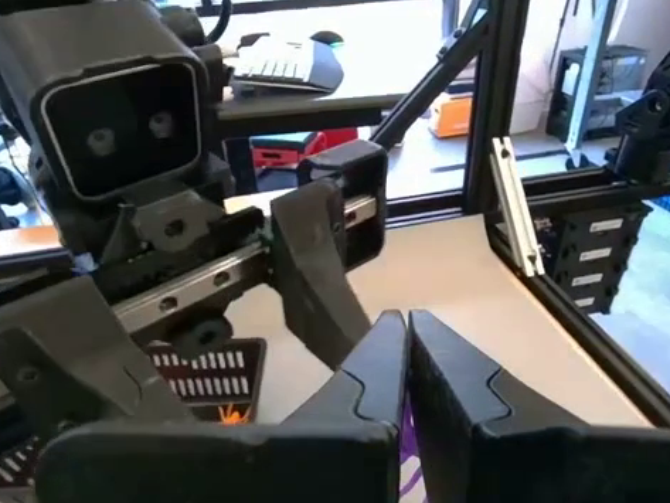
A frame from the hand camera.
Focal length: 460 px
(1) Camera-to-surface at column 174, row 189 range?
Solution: Maybe 156 millimetres.
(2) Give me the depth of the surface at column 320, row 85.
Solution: Estimated at 847 millimetres.
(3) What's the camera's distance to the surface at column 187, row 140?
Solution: Its depth is about 150 millimetres.
